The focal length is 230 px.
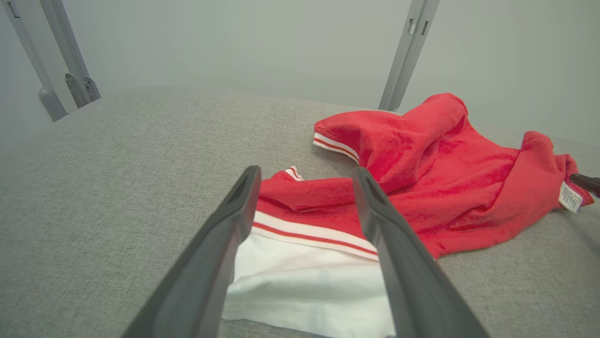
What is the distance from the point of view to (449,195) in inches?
8.30

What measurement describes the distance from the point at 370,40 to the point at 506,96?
0.483 m

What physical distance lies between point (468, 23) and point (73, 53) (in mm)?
1158

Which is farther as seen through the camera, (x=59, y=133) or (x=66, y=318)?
(x=59, y=133)

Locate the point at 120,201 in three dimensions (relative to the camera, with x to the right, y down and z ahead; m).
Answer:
(-0.160, 0.036, 0.201)

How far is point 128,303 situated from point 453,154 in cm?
34.8

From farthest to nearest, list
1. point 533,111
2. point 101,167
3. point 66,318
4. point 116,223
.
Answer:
point 533,111 → point 101,167 → point 116,223 → point 66,318

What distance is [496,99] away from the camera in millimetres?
710

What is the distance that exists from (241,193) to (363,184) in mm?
49

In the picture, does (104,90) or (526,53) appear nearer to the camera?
(526,53)

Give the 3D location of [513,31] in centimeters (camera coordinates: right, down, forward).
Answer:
(58.6, -35.7, 59.4)

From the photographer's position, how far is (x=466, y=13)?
1.913ft

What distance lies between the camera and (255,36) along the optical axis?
643 mm

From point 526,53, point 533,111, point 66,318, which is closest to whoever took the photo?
point 66,318

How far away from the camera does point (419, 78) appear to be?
0.695 m

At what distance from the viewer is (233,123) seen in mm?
319

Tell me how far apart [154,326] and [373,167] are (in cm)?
17.7

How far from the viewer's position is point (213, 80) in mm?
726

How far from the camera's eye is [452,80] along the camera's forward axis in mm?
687

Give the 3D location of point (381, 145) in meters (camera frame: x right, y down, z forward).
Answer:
(0.071, -0.014, 0.198)

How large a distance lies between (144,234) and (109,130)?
18.7 cm

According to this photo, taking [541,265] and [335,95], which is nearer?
[541,265]

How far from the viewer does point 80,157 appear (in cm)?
24.2
